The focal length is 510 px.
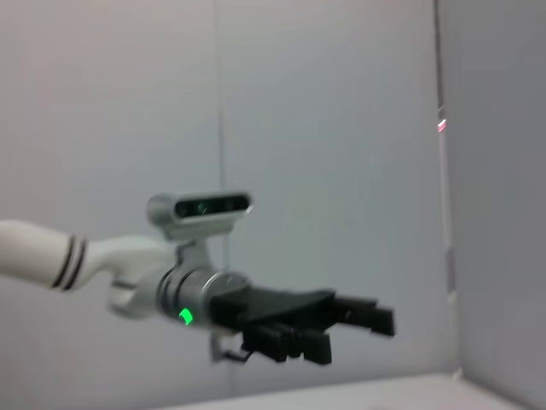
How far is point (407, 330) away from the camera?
0.948 m

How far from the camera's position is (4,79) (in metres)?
0.799

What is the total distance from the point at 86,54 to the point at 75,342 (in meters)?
0.455

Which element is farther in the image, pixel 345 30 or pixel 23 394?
pixel 345 30

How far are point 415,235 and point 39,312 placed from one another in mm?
649

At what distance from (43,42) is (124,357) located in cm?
51.2

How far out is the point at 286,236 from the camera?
904mm

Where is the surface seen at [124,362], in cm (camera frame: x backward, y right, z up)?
(-83.2, -24.7, -25.0)

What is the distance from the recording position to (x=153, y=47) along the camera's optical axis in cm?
85.5

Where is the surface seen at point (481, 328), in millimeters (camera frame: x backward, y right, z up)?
(-890, 346, -209)

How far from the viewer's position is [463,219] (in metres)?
0.925

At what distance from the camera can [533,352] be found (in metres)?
0.762

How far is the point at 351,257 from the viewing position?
93.1 centimetres

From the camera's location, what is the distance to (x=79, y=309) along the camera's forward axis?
2.681ft

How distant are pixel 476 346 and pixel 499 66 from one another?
47.1 centimetres

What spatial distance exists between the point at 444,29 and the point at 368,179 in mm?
309

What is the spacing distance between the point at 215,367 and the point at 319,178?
1.217 ft

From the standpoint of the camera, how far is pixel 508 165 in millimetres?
803

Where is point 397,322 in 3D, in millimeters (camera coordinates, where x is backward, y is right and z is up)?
(-943, 215, -211)
